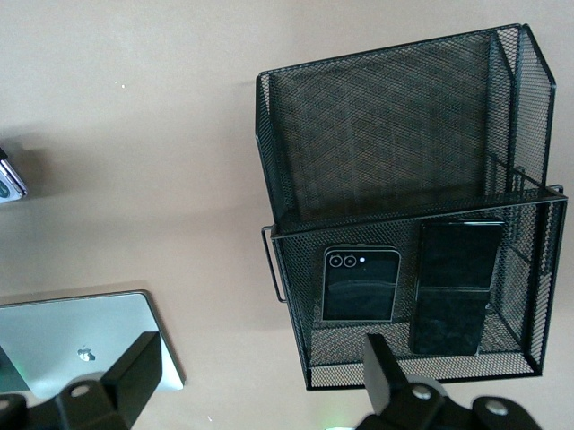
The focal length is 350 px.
Input: Can you see whether point column 381, row 363 or the square black flip phone at column 359, row 284 is farther from the camera? Reply in plain English.
Output: Ranking point column 381, row 363 and the square black flip phone at column 359, row 284 by depth, the farther comes out as the square black flip phone at column 359, row 284.
Input: I need to know: is the long black slab at column 453, row 287 over 7 inches from the camera? (Y/N)
Output: Y
Input: Say whether point column 69, row 232 sits closer to the lens than point column 407, row 271 does. (Y/N)
Output: N
Input: Is point column 522, row 183 less than 20 inches from the camera? (Y/N)
Output: Y
Input: is point column 270, row 14 nearer to camera compared to point column 183, row 138
(Y/N)
Output: Y
Input: In this picture, how far from the camera is point column 548, row 272? Reply in plain English.
Output: The image puts point column 548, row 272 at a depth of 12.4 inches.
Input: Straight-line distance, the square black flip phone at column 359, row 284 to the long black slab at column 453, row 287? Reply in plain English.
Output: In the real scene, the square black flip phone at column 359, row 284 and the long black slab at column 453, row 287 are separated by 3.6 inches, point to point.
